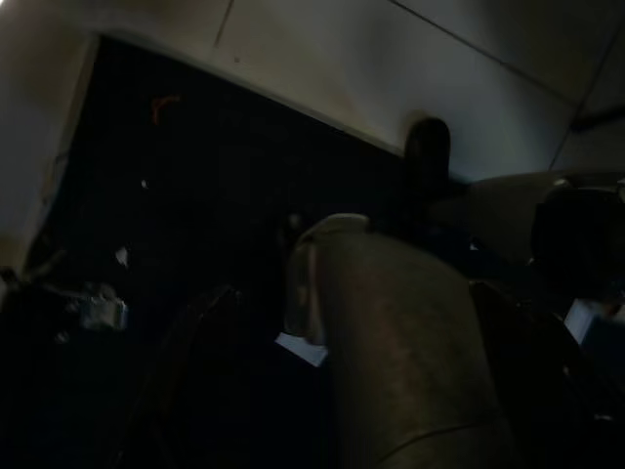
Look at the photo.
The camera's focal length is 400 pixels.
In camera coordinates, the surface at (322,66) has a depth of 518mm.
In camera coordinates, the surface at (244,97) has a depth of 502mm.
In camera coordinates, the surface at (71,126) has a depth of 454mm.
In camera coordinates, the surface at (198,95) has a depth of 489mm.
